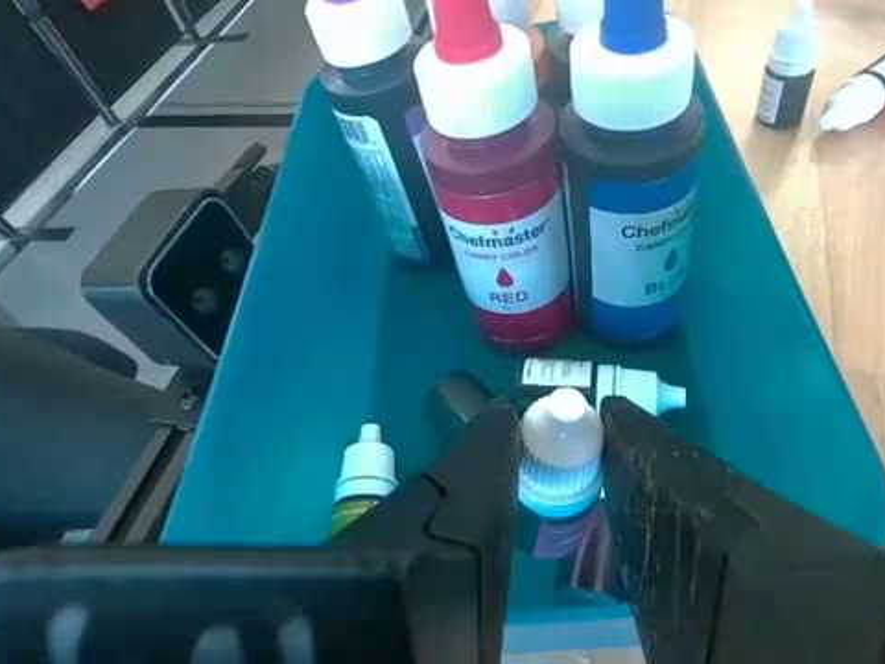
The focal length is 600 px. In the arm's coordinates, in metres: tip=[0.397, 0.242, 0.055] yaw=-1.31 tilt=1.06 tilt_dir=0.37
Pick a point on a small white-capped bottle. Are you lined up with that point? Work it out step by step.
Small white-capped bottle: at (559, 458)
Spot straight below the gripper: (563, 429)
Offset right in the picture ≈ 0.000 m
Offset up in the picture ≈ -0.008 m
Picture right, in the arm's axes = (cos(yaw), sin(yaw)) = (cos(-1.31), sin(-1.31)) = (0.258, -0.966)
Picture up, in the arm's axes = (-sin(yaw), cos(yaw)) = (0.966, 0.258)
Move = offset right × picture right + offset up × picture up = 0.000 × (0.258, -0.966) + (-0.008) × (0.966, 0.258) = (-0.008, -0.002) m
Goal = tip + move = (0.397, 0.242) + (-0.008, -0.002) = (0.389, 0.240) m
Distance to move = √((-0.008)² + (-0.002)²) = 0.008 m
Lined up (within 0.02 m)? 0.008 < 0.02, so yes
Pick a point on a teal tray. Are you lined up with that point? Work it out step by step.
Teal tray: at (767, 351)
Spot straight below the gripper: (563, 429)
Offset right in the picture ≈ 0.047 m
Offset up in the picture ≈ 0.028 m
Picture right, in the arm's axes = (cos(yaw), sin(yaw)) = (cos(-1.31), sin(-1.31)) = (0.258, -0.966)
Picture up, in the arm's axes = (-sin(yaw), cos(yaw)) = (0.966, 0.258)
Move = offset right × picture right + offset up × picture up = 0.047 × (0.258, -0.966) + 0.028 × (0.966, 0.258) = (0.039, -0.038) m
Goal = tip + move = (0.397, 0.242) + (0.039, -0.038) = (0.436, 0.204) m
Distance to move = √(0.039² + (-0.038)²) = 0.054 m
Lined up (within 0.02 m)? 0.054 ≥ 0.02, so no
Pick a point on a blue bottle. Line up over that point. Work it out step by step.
Blue bottle: at (635, 176)
Spot straight below the gripper: (563, 429)
Offset right in the picture ≈ 0.021 m
Offset up in the picture ≈ 0.060 m
Picture right, in the arm's axes = (cos(yaw), sin(yaw)) = (cos(-1.31), sin(-1.31)) = (0.258, -0.966)
Picture up, in the arm's axes = (-sin(yaw), cos(yaw)) = (0.966, 0.258)
Move = offset right × picture right + offset up × picture up = 0.021 × (0.258, -0.966) + 0.060 × (0.966, 0.258) = (0.063, -0.005) m
Goal = tip + move = (0.397, 0.242) + (0.063, -0.005) = (0.460, 0.237) m
Distance to move = √(0.063² + (-0.005)²) = 0.063 m
Lined up to begin with (within 0.02 m)? 0.063 ≥ 0.02, so no
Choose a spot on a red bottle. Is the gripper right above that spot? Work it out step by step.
Red bottle: at (496, 183)
Spot straight below the gripper: (563, 429)
Offset right in the picture ≈ -0.011 m
Offset up in the picture ≈ 0.063 m
Picture right, in the arm's axes = (cos(yaw), sin(yaw)) = (cos(-1.31), sin(-1.31)) = (0.258, -0.966)
Picture up, in the arm's axes = (-sin(yaw), cos(yaw)) = (0.966, 0.258)
Move = offset right × picture right + offset up × picture up = -0.011 × (0.258, -0.966) + 0.063 × (0.966, 0.258) = (0.058, 0.027) m
Goal = tip + move = (0.397, 0.242) + (0.058, 0.027) = (0.455, 0.269) m
Distance to move = √(0.058² + 0.027²) = 0.064 m
Lined up (within 0.02 m)? 0.064 ≥ 0.02, so no
